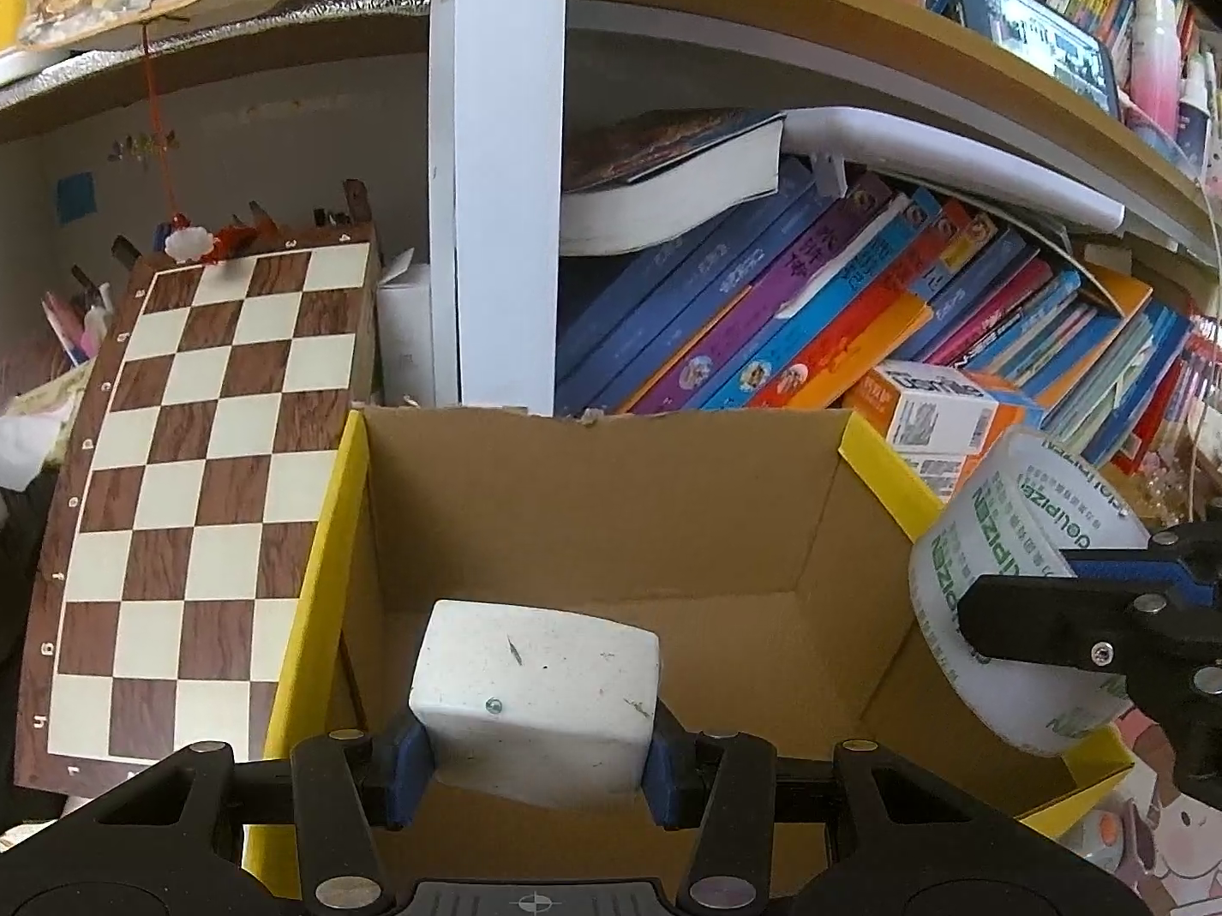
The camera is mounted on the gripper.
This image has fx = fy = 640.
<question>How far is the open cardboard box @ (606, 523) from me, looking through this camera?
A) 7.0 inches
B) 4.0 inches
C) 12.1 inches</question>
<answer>C) 12.1 inches</answer>
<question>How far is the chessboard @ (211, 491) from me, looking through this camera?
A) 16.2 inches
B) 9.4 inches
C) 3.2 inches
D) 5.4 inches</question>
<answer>B) 9.4 inches</answer>
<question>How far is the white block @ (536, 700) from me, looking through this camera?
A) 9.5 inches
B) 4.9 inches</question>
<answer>B) 4.9 inches</answer>
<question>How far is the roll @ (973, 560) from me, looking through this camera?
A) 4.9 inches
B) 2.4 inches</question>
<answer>A) 4.9 inches</answer>
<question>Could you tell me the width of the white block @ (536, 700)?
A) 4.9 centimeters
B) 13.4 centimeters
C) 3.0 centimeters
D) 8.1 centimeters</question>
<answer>A) 4.9 centimeters</answer>
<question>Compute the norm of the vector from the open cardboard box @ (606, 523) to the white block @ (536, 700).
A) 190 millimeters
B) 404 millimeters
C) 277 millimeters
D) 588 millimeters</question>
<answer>A) 190 millimeters</answer>
